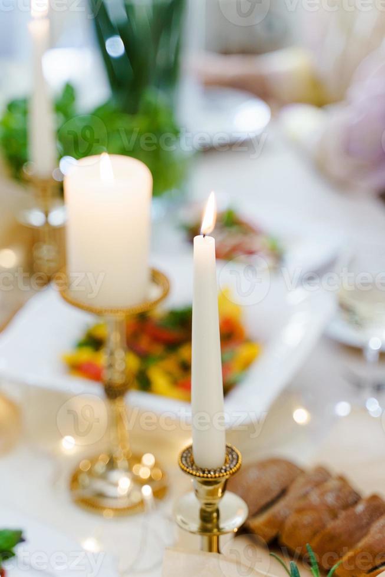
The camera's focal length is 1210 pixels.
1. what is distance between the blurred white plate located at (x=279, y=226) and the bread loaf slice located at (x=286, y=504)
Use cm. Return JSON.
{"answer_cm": 66}
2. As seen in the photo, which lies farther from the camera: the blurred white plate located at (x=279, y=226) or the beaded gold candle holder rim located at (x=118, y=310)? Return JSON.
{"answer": "blurred white plate"}
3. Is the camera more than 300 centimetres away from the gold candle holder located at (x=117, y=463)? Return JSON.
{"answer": false}
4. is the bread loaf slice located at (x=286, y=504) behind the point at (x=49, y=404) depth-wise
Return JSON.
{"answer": false}
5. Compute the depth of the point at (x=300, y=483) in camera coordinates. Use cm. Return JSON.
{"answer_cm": 107}
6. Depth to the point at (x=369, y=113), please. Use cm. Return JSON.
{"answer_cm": 174}
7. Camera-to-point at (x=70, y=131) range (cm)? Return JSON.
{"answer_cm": 150}
